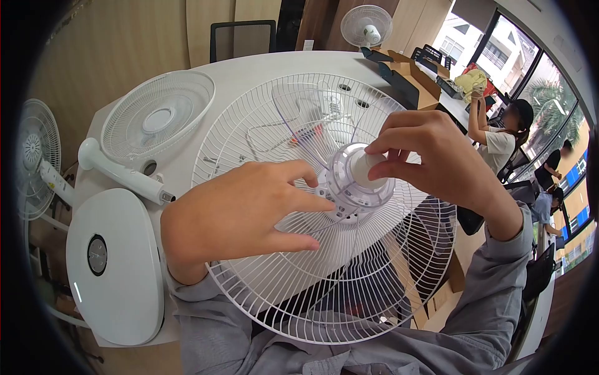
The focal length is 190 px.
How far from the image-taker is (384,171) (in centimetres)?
18.8

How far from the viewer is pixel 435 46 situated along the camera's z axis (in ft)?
22.470

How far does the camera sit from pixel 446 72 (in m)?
1.188

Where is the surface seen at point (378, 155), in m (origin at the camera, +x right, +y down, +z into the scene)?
(0.079, -0.021, 0.208)

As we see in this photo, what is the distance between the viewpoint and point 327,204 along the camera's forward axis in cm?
20.3

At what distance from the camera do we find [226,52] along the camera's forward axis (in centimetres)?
127.9

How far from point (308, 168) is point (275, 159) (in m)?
0.119

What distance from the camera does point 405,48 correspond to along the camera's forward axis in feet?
6.842

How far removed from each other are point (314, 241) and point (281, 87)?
33.5 cm

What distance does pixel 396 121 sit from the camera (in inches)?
6.68

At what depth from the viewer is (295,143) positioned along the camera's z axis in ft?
1.063

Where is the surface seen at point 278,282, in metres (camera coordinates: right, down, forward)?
(-0.047, 0.168, 0.260)

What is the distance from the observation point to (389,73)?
70.6 cm

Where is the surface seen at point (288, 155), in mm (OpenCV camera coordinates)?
(-32, -29, 300)
